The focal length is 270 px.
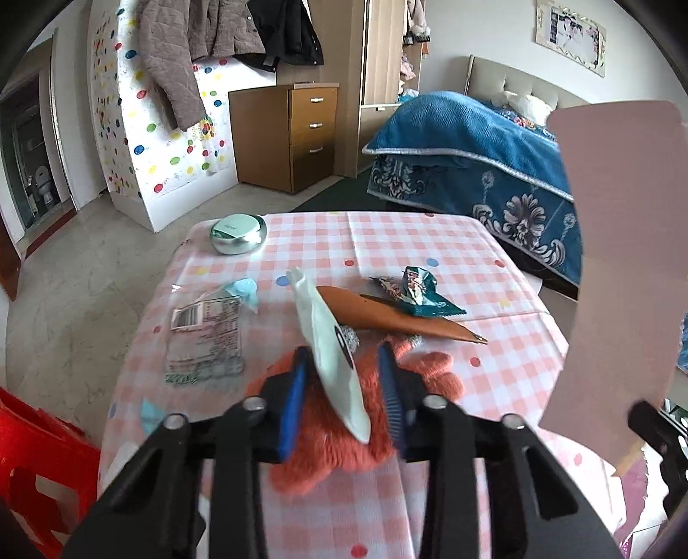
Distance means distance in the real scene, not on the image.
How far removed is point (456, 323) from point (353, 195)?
1.221m

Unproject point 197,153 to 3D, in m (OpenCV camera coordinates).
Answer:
(-0.742, -0.695, 1.067)

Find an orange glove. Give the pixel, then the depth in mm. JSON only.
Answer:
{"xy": [344, 434], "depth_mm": 107}

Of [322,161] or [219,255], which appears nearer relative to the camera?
[219,255]

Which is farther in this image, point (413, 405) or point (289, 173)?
point (289, 173)

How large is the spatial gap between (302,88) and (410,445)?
1.328m

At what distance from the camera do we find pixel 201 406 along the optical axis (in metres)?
0.154

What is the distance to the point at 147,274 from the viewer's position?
0.861m

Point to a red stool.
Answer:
[35, 465]

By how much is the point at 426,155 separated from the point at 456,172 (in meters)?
0.083

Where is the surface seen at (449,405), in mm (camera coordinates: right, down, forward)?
(34, 37, 74)

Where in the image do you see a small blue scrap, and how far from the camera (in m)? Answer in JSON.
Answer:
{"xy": [245, 290], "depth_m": 0.229}

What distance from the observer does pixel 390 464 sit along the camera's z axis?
0.136 metres

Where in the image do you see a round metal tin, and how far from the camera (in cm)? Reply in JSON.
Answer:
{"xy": [238, 233], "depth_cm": 26.5}

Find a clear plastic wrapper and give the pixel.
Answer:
(207,340)

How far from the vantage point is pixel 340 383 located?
10.2cm

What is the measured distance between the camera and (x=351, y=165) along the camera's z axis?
1423mm

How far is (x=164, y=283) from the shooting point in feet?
0.795

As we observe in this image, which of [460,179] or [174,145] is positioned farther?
[174,145]

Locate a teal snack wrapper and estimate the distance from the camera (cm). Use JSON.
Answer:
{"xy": [419, 295], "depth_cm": 20.3}

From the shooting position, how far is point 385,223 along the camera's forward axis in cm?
33.5

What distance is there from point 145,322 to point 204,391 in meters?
0.109

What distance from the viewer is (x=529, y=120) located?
1.194 m
